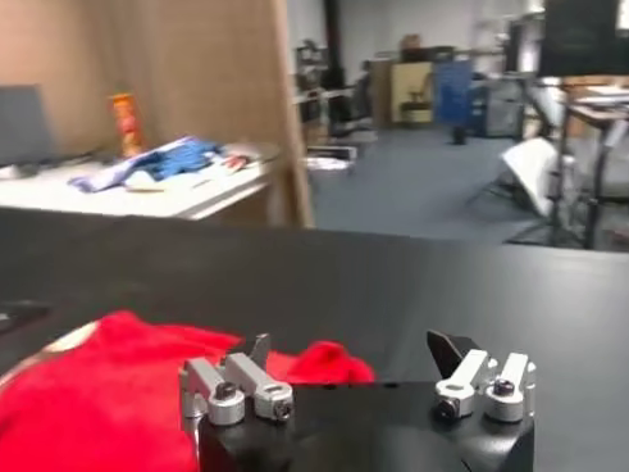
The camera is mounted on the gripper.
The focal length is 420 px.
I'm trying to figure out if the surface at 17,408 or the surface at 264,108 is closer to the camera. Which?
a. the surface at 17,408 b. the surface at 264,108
a
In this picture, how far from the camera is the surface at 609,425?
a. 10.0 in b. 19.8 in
a
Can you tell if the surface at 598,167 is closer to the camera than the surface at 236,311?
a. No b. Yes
a
